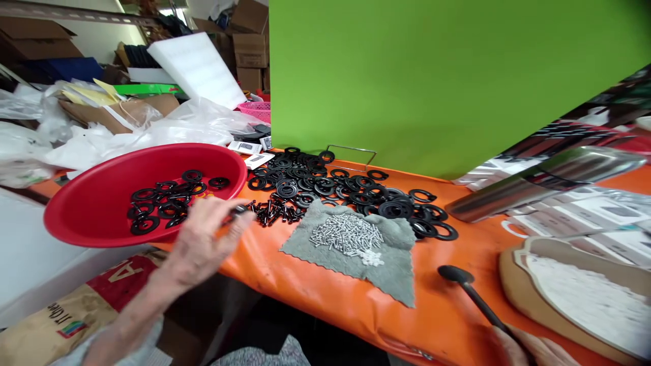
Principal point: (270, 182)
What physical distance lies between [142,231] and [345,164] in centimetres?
62.6

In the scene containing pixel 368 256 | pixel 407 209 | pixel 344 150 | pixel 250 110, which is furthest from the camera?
pixel 250 110

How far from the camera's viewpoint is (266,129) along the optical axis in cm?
64.8

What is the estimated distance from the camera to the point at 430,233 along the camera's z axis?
1.119 ft

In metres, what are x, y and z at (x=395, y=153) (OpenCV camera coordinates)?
(0.399, -0.123, 0.507)

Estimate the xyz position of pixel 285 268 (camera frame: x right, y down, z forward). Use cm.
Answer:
(2.6, 21.5, 30.1)

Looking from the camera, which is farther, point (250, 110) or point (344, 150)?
point (250, 110)

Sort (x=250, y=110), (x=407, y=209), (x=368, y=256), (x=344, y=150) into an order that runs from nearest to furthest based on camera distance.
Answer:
(x=368, y=256)
(x=407, y=209)
(x=344, y=150)
(x=250, y=110)

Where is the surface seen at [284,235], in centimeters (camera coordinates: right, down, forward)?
(3.0, 15.5, 35.1)

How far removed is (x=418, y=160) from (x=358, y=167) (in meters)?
0.165

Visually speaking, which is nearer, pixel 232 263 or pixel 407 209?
pixel 232 263

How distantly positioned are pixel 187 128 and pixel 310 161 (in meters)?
0.442

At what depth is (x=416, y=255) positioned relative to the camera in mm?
316

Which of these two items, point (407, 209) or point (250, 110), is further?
point (250, 110)

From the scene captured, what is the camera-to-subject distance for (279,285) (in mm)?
282

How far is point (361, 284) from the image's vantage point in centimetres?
27.8

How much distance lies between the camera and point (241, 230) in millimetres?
175

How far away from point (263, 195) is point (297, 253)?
204mm

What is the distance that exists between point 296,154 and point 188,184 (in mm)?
364

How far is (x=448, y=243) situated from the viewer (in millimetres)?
342

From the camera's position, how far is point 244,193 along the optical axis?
1.531 ft

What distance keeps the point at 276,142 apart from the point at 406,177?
0.454m

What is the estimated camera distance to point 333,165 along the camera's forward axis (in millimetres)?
550
